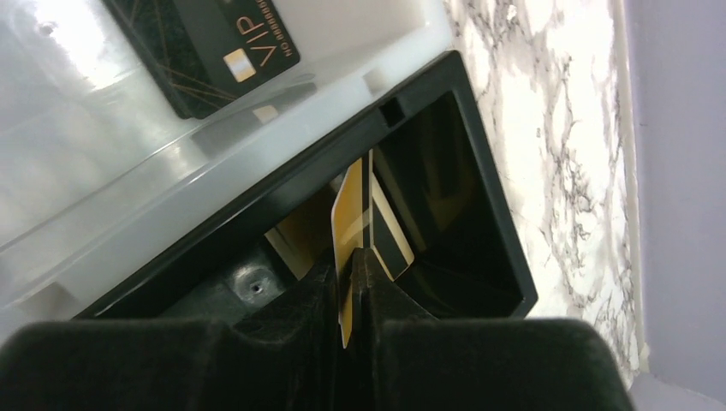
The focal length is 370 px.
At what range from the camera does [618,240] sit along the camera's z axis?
1.331 feet

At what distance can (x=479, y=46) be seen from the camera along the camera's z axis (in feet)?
0.773

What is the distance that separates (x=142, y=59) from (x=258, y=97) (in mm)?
42

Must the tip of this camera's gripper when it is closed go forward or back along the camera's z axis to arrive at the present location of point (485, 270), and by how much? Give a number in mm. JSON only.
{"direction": "forward", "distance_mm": 23}

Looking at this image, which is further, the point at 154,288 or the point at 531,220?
the point at 531,220

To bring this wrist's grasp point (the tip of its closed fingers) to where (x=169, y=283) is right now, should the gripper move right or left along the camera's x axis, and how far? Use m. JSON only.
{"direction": "left", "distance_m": 0.035}

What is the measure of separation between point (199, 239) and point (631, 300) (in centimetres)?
53.4

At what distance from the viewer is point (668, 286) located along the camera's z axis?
45.5cm

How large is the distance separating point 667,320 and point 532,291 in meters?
0.459

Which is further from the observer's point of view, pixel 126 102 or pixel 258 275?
pixel 258 275

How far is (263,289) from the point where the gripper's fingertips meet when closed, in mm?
52

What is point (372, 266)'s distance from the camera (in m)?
0.118

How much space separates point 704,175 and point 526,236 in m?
0.226

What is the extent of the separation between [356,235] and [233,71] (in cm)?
8.2

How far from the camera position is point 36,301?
0.068 meters

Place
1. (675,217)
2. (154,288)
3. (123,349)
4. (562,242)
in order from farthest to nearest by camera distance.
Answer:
(675,217) → (562,242) → (154,288) → (123,349)

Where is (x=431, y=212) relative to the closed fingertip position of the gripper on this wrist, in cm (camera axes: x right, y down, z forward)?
(3.8, -1.6, 2.9)

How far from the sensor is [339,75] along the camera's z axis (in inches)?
4.03

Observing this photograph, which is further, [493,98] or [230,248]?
[493,98]

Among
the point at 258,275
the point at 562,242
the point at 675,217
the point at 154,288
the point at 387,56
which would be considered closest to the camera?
the point at 154,288

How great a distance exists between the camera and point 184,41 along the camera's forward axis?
13.7 cm

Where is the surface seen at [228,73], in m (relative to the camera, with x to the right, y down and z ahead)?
(-0.055, -0.054, 0.147)

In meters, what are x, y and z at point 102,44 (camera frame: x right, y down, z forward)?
(-0.091, -0.056, 0.126)

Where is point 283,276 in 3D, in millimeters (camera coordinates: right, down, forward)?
(-39, 33, 177)

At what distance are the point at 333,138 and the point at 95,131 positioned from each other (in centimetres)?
9.3

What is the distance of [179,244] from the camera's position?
0.262ft

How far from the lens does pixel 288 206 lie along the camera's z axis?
0.092 metres
